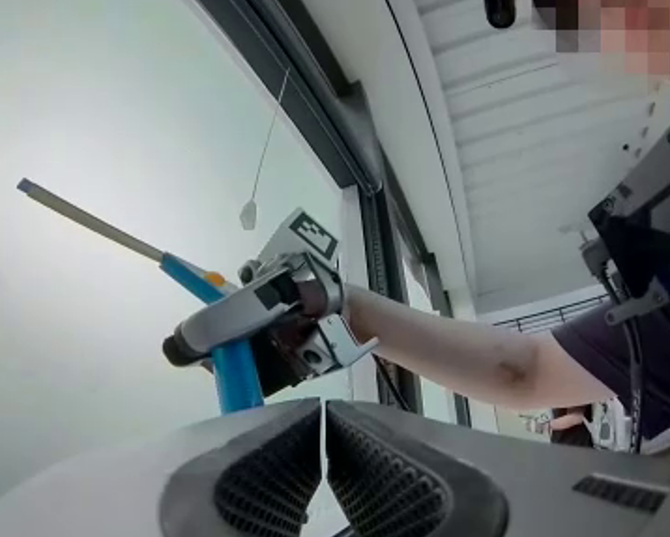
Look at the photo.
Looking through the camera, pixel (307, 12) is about 0.903 m away.
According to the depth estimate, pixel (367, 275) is 0.638 m from the camera.
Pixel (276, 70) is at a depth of 0.472 m.
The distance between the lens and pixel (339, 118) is 0.582 m.
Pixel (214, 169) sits 0.370 m from the camera.
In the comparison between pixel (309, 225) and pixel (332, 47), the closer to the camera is pixel (309, 225).
